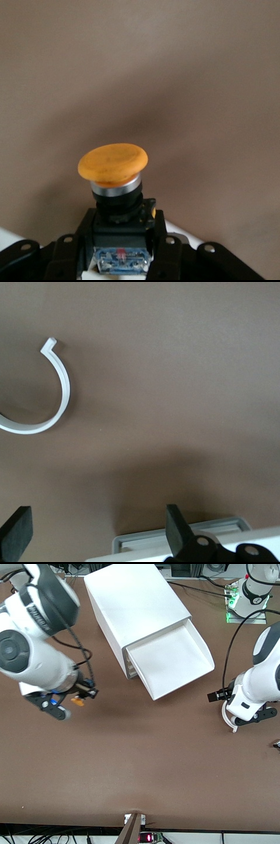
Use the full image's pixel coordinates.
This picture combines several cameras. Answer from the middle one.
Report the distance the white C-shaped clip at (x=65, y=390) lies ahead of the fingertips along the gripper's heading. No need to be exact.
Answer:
21 centimeters.
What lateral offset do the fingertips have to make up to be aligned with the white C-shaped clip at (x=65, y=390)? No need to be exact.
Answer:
7 centimeters left.
